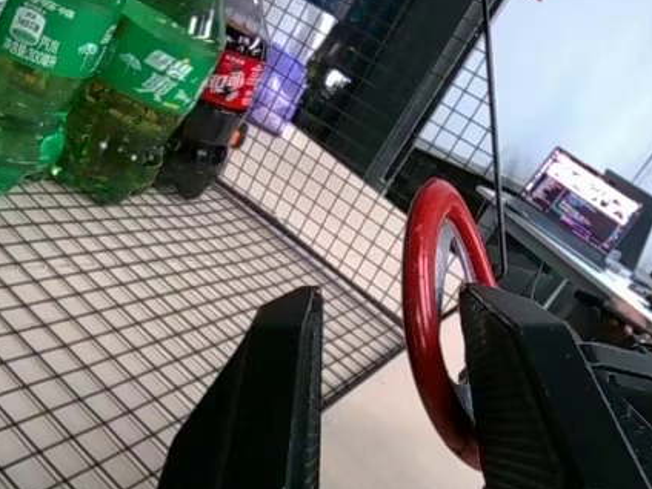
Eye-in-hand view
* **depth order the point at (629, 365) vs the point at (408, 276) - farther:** point at (629, 365)
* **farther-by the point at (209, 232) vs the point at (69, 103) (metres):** 0.094
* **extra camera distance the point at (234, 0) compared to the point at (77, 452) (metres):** 0.172
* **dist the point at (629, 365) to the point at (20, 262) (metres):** 0.231
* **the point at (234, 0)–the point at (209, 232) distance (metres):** 0.138
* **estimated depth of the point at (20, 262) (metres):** 0.255
